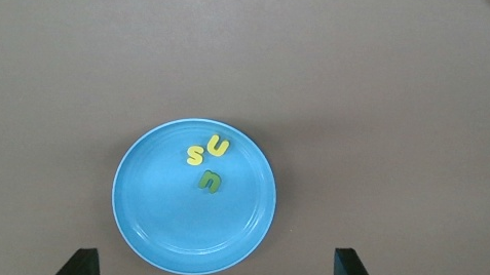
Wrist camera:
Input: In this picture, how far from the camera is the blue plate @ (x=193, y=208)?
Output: Approximately 50.3 centimeters.
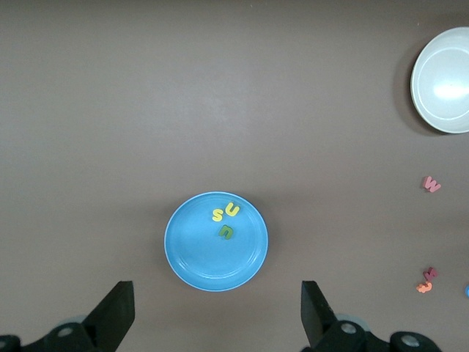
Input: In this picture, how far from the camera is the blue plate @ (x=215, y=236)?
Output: Approximately 56.0 centimeters.
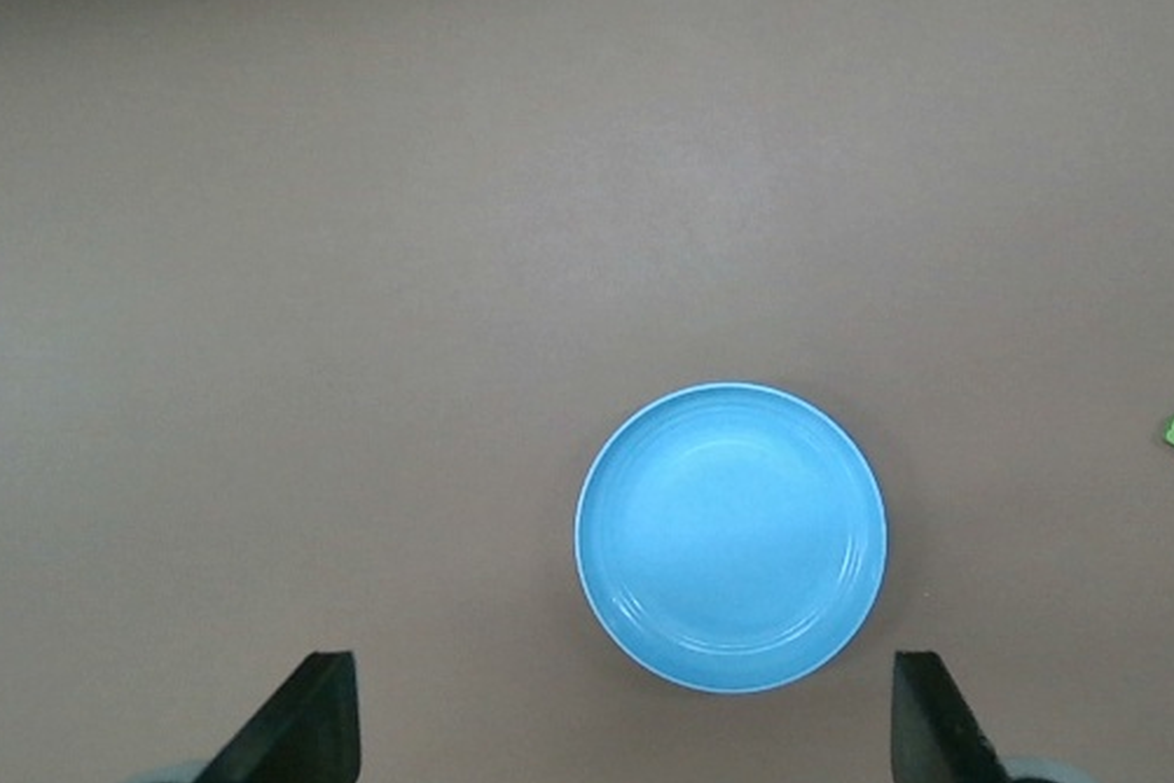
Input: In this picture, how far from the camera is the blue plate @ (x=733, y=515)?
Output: Approximately 59.1 centimeters.
